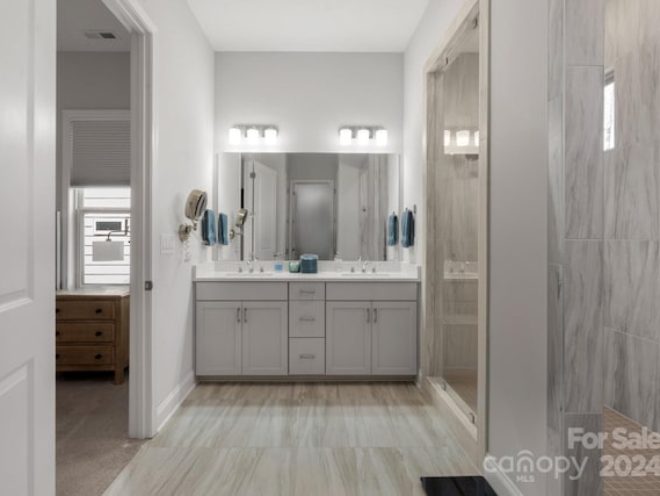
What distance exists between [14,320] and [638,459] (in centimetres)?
278

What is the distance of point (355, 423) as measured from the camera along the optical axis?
2828mm

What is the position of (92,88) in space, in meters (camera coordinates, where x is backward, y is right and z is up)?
(-3.96, -2.08, 1.39)

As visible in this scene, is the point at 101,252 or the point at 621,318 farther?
the point at 101,252

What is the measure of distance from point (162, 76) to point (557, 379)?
2583 millimetres

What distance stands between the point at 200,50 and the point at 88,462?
2972 mm

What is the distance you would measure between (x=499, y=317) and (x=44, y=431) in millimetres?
1768

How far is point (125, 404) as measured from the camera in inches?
121

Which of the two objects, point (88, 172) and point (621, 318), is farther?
point (88, 172)

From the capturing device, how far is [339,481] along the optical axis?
2.13 metres

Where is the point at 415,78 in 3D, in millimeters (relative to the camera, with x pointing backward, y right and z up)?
(-3707, 685, 1357)

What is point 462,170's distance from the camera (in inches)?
107

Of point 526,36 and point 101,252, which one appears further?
point 101,252

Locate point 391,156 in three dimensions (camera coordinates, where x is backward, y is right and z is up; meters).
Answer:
(-4.20, 0.56, 0.83)

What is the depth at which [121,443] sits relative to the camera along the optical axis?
8.14 feet

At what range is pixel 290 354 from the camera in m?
3.60

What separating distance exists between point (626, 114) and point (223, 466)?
3.00m

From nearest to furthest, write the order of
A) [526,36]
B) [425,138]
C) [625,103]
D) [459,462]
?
1. [526,36]
2. [459,462]
3. [625,103]
4. [425,138]

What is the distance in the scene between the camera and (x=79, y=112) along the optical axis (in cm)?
394

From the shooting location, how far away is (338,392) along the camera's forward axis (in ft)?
11.3

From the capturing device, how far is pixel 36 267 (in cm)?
136

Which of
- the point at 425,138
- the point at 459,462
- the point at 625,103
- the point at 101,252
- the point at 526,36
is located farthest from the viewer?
the point at 101,252

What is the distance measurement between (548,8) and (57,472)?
9.34 ft
